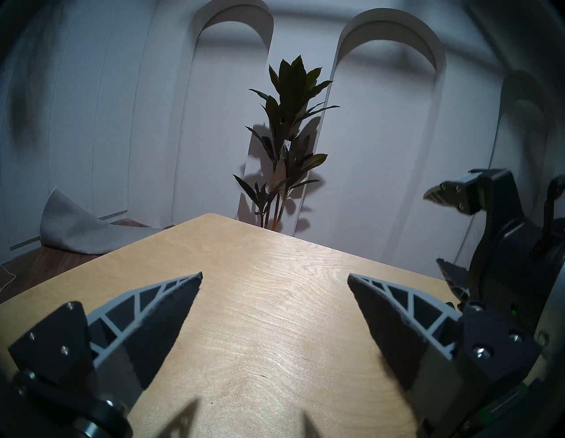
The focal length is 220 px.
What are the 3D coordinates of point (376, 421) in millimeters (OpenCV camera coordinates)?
(88, 183, 155)

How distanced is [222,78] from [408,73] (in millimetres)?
1523

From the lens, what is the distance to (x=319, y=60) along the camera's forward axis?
1408 mm

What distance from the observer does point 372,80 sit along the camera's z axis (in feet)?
5.007

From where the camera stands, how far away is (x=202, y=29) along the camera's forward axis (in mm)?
1671

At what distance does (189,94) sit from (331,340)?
223.6 cm

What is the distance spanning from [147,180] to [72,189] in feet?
2.161

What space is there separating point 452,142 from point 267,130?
4.437ft

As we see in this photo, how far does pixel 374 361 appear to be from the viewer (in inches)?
8.85

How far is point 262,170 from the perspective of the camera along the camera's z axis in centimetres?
169.4

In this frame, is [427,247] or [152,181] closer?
[427,247]

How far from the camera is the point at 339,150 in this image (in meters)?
1.714

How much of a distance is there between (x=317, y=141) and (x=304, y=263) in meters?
1.514

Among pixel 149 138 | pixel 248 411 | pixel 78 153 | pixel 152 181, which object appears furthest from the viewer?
pixel 152 181

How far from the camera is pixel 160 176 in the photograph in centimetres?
192.5

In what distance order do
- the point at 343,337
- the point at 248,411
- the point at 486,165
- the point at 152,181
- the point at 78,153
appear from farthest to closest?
1. the point at 152,181
2. the point at 78,153
3. the point at 486,165
4. the point at 343,337
5. the point at 248,411

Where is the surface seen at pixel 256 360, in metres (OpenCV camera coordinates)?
(-0.023, 0.143, 0.202)

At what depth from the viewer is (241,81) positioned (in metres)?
1.720

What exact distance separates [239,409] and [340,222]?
179.3 centimetres

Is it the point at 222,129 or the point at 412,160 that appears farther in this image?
the point at 222,129

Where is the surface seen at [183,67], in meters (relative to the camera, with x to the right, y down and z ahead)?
(-0.836, -1.317, 1.688)

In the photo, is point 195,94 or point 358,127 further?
point 195,94

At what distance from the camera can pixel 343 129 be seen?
1670 mm
